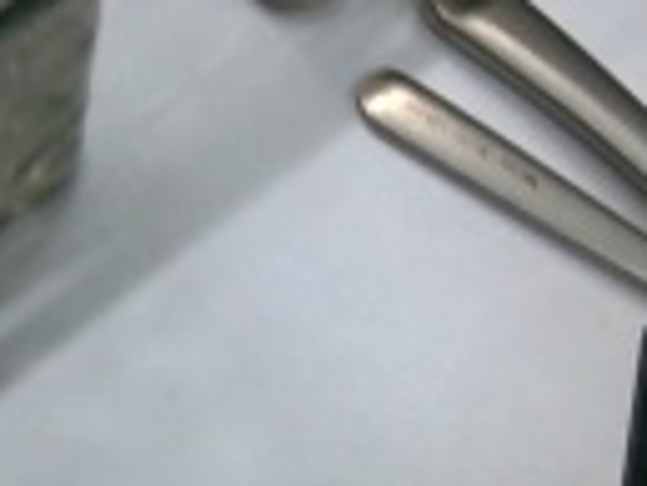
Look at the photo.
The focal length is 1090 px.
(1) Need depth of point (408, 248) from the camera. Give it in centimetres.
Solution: Point (408, 248) sits about 21.3 cm away.
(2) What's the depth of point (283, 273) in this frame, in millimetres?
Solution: The depth is 205 mm.
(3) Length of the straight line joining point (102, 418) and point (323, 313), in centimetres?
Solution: I get 4.6 cm.
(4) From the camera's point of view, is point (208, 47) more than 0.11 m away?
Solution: Yes
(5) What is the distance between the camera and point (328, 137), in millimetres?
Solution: Somewhere near 216 mm.
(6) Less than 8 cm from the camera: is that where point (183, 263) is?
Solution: No
